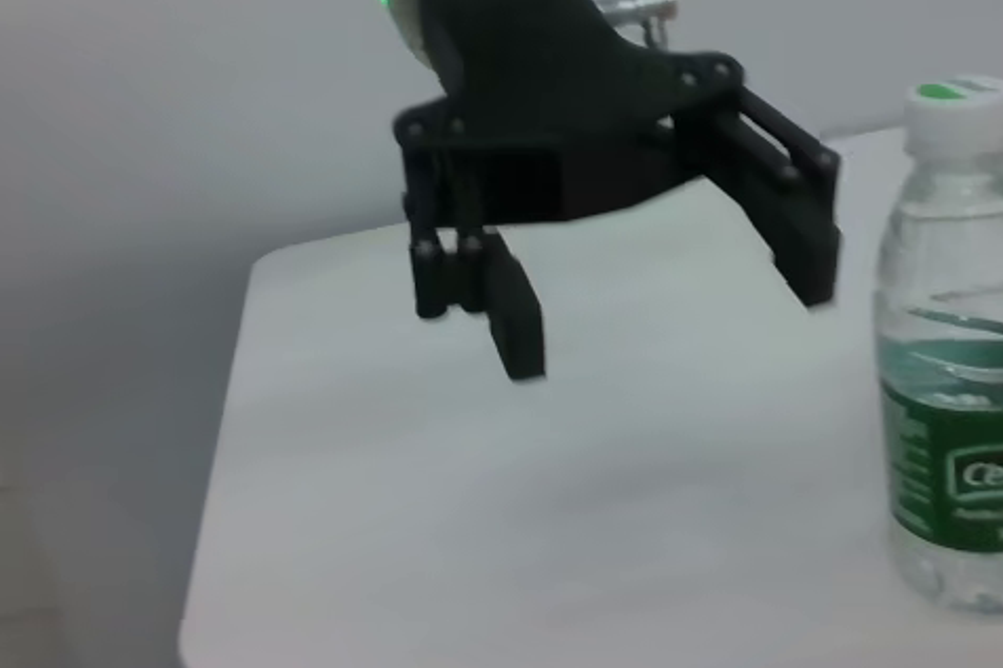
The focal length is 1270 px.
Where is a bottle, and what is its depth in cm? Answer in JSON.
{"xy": [970, 350], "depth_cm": 39.4}
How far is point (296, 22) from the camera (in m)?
0.804
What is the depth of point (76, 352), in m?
0.861
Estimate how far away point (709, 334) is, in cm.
64.4
